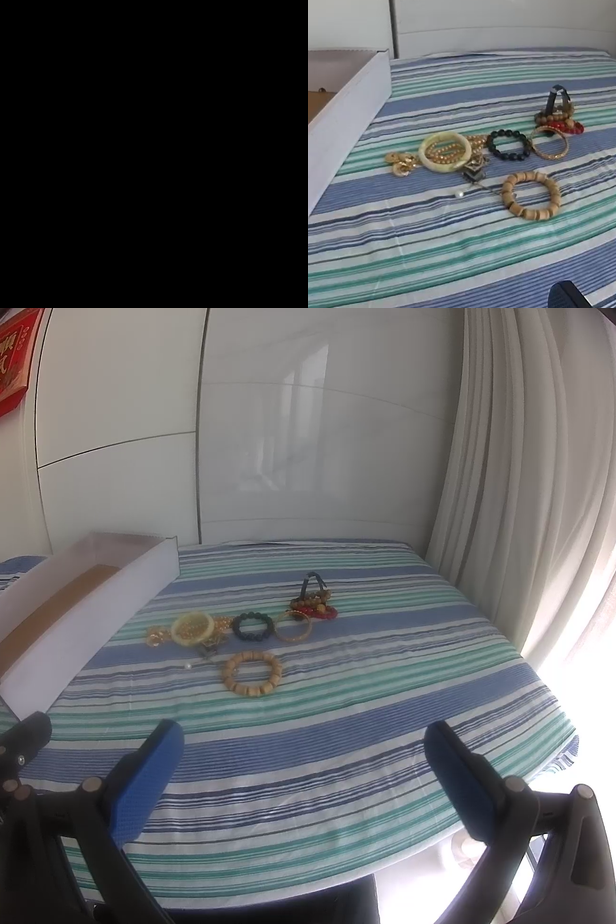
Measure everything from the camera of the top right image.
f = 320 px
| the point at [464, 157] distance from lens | 458mm |
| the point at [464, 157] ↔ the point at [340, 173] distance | 184mm |
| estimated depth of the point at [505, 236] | 370mm |
